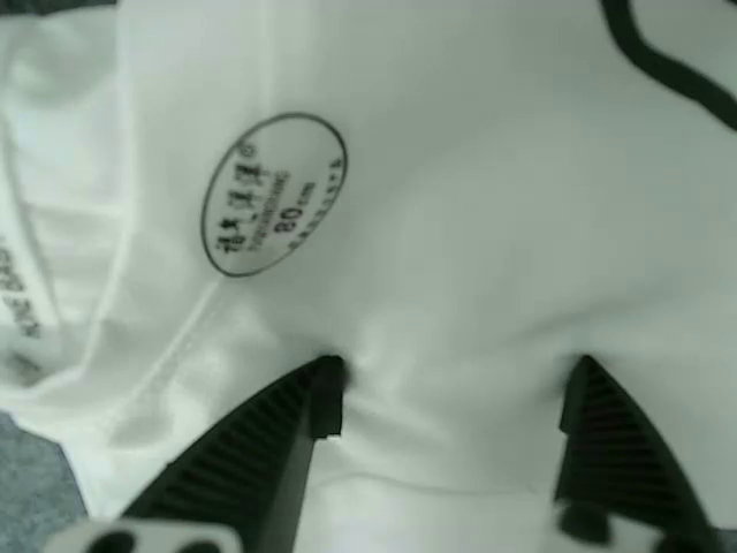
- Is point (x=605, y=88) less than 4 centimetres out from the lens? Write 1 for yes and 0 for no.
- 0
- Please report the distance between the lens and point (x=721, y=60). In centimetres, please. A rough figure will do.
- 9 centimetres
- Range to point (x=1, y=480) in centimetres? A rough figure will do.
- 13 centimetres
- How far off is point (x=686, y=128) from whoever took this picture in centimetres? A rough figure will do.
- 10 centimetres
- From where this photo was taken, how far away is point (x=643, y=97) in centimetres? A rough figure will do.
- 10 centimetres
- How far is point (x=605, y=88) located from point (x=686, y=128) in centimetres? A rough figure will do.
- 2 centimetres
